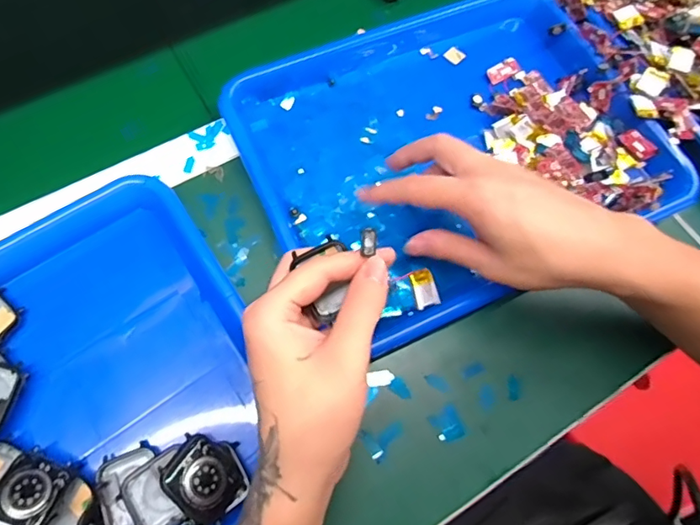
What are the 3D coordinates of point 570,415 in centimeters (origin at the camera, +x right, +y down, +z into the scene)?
(14.9, 10.2, 36.8)

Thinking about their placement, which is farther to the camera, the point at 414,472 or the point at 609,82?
the point at 609,82

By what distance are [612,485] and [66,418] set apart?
0.46 metres

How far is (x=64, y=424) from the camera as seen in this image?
322 millimetres

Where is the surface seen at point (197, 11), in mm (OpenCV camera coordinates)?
(-337, -553, 1001)

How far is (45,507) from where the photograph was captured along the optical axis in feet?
0.93

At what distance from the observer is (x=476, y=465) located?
360mm

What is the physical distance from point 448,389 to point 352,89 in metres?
0.26

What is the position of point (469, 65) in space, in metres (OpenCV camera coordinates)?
(0.110, -0.184, 0.449)

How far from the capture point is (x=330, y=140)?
40.7 centimetres

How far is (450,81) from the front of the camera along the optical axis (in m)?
0.44

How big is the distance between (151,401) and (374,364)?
0.16 metres

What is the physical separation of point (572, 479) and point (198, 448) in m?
0.36

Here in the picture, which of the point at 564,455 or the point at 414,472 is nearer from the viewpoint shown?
the point at 414,472

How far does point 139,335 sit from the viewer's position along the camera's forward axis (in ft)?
1.16

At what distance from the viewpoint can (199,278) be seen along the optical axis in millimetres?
353

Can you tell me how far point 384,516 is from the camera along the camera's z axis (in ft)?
1.11

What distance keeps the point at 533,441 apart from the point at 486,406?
36 millimetres

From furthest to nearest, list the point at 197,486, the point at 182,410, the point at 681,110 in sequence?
the point at 681,110 → the point at 182,410 → the point at 197,486

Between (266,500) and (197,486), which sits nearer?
(266,500)

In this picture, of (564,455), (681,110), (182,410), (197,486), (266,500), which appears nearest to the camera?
(266,500)

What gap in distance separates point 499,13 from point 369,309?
0.36 meters

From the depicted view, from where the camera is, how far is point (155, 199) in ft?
1.16
